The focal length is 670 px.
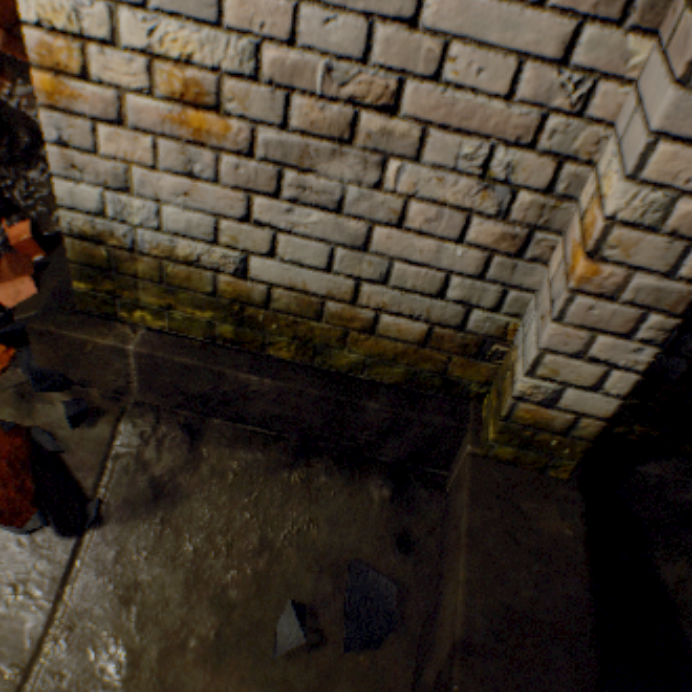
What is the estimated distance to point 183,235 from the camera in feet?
6.07

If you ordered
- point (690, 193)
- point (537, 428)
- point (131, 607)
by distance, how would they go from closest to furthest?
point (690, 193)
point (537, 428)
point (131, 607)

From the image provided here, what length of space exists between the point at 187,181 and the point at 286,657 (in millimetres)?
1351

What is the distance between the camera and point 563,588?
1659 mm

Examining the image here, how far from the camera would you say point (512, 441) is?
1852mm

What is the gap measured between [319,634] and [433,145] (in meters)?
1.39

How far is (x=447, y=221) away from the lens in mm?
1677

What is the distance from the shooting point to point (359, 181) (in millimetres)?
1647

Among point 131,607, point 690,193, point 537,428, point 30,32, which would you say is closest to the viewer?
point 690,193

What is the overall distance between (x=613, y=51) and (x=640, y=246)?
1.26 feet

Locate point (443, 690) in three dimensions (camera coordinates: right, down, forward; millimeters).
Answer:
(231, 815, 1517)

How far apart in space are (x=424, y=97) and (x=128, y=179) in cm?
78

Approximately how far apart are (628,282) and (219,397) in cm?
124

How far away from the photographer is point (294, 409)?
6.84 feet

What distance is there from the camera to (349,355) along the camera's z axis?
204 cm

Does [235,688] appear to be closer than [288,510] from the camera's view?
Yes

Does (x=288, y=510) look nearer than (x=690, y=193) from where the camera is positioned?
No

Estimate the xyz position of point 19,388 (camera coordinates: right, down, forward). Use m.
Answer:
(-1.03, 0.14, 2.14)

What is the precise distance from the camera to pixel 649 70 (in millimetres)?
1317

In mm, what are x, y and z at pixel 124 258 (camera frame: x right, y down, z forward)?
(-623, -238, 1942)

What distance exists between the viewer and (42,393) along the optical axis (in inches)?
84.5

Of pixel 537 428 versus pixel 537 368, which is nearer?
pixel 537 368

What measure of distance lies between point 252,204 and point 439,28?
0.62 meters
